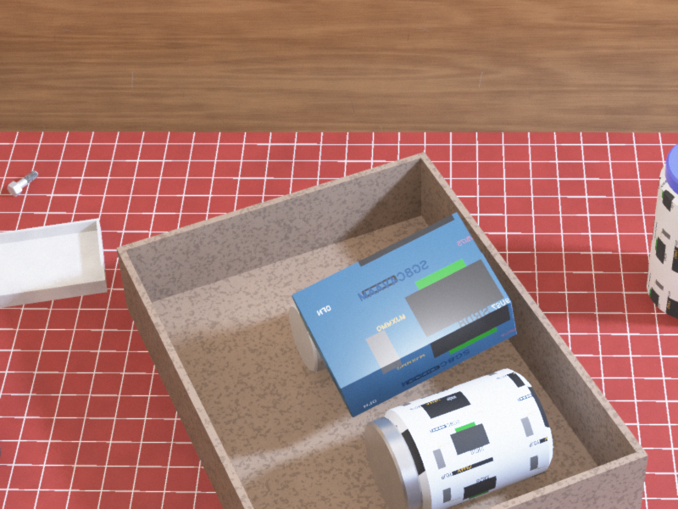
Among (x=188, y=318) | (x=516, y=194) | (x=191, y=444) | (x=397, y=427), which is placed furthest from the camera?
(x=516, y=194)

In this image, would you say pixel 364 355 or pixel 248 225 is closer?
pixel 364 355

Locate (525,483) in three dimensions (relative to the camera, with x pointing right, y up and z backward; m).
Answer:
(0.151, -0.186, -1.363)

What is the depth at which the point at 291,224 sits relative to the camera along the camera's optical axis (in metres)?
1.54

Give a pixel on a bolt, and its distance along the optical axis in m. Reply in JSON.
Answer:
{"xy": [21, 183], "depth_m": 1.648}

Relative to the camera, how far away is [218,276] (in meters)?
1.54

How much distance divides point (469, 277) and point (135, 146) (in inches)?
19.23

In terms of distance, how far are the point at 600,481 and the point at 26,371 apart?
518 millimetres

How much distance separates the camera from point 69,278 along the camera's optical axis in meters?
1.56

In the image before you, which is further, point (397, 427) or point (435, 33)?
point (435, 33)

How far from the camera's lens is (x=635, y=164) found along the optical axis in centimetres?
164.8

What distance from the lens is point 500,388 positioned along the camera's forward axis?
4.332 feet

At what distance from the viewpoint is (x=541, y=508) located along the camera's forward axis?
1275 mm

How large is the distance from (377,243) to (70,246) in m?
0.29

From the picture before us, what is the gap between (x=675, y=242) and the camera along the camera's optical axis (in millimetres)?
1432

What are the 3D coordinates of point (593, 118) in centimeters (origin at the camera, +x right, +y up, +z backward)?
(27.2, 14.5, -179.0)

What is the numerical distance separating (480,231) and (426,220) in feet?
0.40

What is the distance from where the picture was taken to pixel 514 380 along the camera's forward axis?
1326 millimetres
